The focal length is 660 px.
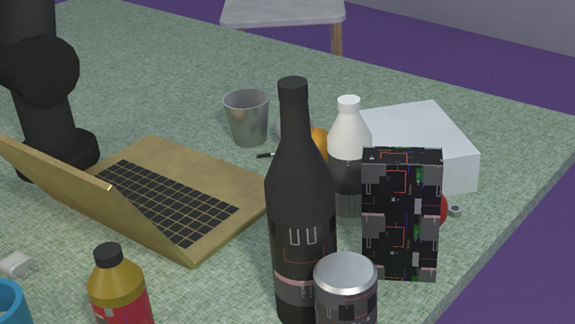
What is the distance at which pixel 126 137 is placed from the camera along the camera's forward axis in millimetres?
1207

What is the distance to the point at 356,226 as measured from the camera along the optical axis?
0.934 m

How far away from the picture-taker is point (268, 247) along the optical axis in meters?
0.908

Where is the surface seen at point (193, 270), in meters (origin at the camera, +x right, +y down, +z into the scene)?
(-0.125, 0.144, 0.877)

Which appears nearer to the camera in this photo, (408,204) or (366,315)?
(366,315)

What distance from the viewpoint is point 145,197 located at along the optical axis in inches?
39.86

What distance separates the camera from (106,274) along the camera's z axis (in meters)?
0.703

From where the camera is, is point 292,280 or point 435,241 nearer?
point 292,280

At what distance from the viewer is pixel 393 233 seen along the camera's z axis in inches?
31.27

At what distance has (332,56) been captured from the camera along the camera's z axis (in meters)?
1.463

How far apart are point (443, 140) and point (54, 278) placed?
58.6 centimetres

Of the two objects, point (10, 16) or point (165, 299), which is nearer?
point (165, 299)

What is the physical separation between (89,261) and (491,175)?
2.000ft

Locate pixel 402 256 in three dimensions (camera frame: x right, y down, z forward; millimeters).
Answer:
(141, 116, 810)

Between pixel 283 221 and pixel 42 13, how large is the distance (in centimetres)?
54.9

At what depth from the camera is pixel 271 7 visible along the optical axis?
7.762 feet

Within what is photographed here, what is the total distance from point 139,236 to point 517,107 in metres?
0.727

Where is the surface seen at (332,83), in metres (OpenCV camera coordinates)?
(0.091, -0.159, 1.343)

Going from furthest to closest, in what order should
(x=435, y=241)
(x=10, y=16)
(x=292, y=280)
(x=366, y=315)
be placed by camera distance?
(x=10, y=16), (x=435, y=241), (x=292, y=280), (x=366, y=315)

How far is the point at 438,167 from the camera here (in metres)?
0.737

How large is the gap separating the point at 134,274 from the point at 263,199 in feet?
0.998

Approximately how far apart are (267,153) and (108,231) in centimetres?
29.2

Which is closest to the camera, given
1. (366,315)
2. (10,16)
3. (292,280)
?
(366,315)
